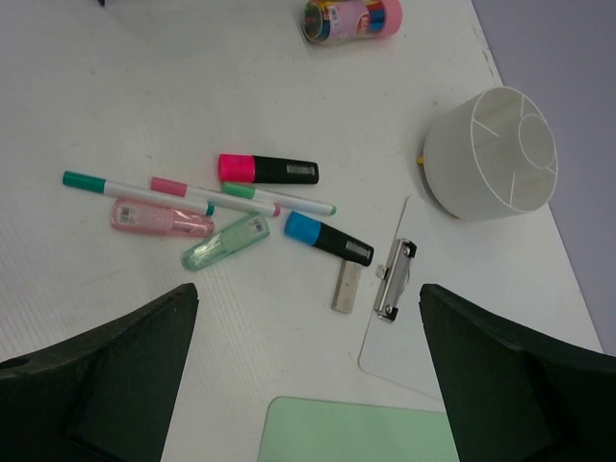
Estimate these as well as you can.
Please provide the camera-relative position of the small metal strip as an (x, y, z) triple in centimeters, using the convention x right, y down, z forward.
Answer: [3.7, 5.8, 40.1]
